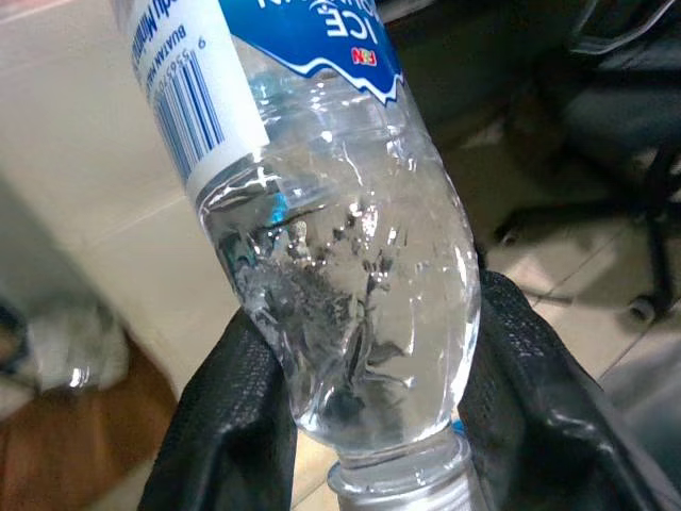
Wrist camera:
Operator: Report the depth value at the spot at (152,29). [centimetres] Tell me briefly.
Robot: 7.0 cm or so.
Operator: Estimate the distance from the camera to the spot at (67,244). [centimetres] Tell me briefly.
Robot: 49.5 cm or so.
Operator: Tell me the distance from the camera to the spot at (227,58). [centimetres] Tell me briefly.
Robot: Approximately 6.8 cm.
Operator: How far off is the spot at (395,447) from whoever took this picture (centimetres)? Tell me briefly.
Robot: That's 7.7 cm.
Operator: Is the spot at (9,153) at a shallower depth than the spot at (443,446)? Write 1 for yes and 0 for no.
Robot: 0
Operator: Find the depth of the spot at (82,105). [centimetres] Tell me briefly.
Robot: I'd estimate 42.5 cm.
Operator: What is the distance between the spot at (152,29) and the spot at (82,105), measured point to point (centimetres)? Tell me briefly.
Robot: The distance is about 43.6 cm.
